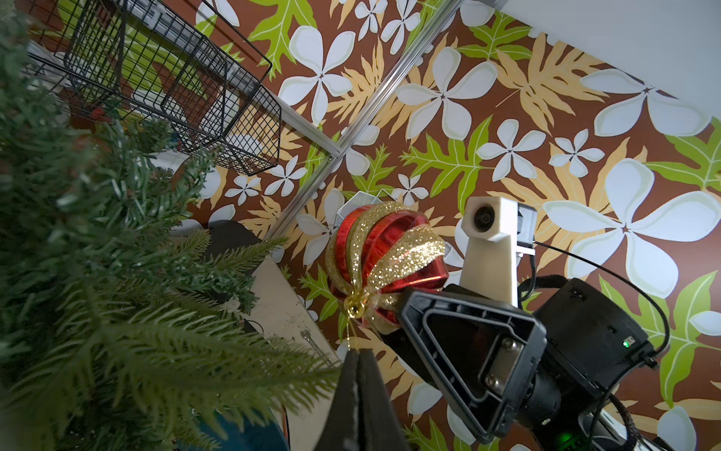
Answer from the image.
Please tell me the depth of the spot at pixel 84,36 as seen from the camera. 0.310 m from the camera.
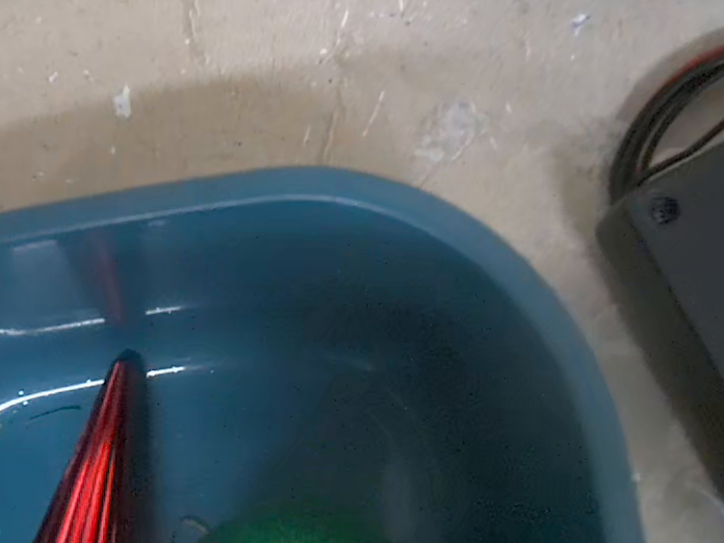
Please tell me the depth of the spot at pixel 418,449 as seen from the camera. 0.165 m from the camera.
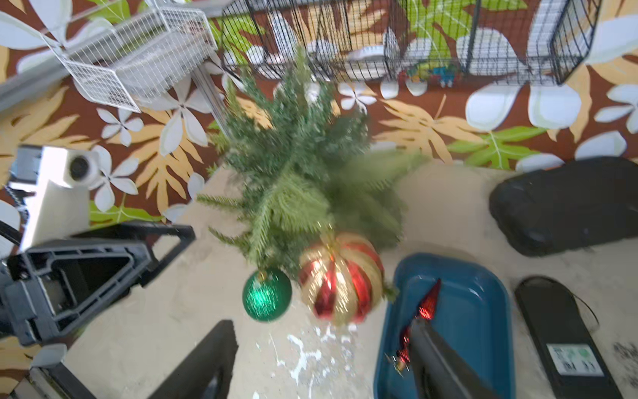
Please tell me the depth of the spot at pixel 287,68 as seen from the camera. 0.306 m from the camera.
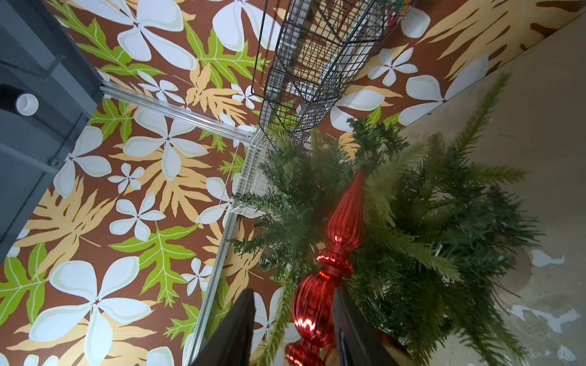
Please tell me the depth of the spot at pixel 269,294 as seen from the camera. 0.726 m from the camera.
